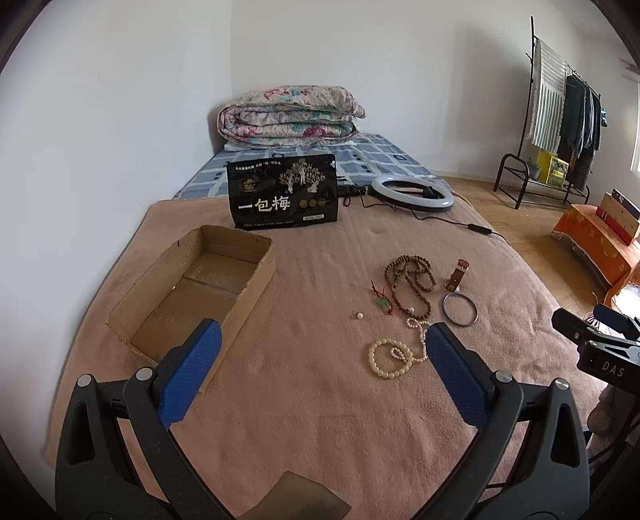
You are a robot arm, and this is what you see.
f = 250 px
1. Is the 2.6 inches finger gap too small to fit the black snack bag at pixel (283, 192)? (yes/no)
Yes.
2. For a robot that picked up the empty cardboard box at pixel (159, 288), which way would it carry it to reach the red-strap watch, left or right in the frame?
Right.
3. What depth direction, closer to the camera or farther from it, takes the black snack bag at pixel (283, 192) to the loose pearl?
Closer.
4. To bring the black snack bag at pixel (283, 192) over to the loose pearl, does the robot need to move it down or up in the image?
Down.
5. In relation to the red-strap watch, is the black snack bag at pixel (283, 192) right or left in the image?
Left.
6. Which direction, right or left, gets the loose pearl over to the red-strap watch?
Right.
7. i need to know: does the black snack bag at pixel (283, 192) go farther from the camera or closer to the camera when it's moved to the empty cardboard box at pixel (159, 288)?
Closer.
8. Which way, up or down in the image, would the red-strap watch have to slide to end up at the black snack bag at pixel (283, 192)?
Up.
